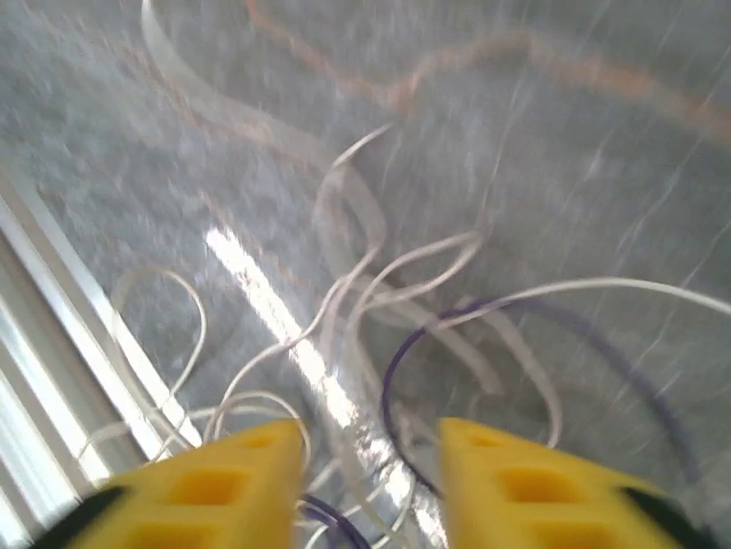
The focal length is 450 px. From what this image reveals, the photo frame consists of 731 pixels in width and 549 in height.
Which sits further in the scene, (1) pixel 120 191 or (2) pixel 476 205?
(1) pixel 120 191

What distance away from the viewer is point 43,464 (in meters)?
0.167

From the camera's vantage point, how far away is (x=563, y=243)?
132 mm

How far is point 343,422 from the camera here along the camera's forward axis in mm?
146

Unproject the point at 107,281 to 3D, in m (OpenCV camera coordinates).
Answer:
(-0.098, 0.004, 0.166)

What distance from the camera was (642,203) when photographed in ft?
0.417

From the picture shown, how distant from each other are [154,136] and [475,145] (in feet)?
0.376

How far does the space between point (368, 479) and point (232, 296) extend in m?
0.076

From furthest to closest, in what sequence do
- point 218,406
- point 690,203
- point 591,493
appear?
point 218,406
point 690,203
point 591,493

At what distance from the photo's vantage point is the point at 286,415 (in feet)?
0.492

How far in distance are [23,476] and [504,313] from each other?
189 millimetres

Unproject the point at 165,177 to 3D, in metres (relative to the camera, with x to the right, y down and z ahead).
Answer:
(-0.074, -0.034, 0.161)

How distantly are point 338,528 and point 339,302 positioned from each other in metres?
0.074

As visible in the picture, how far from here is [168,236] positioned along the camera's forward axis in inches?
6.32

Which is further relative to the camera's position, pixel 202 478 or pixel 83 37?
pixel 83 37

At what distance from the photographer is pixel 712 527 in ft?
0.402

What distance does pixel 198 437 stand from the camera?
0.156 meters

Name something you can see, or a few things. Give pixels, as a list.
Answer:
- purple strand [386, 389]
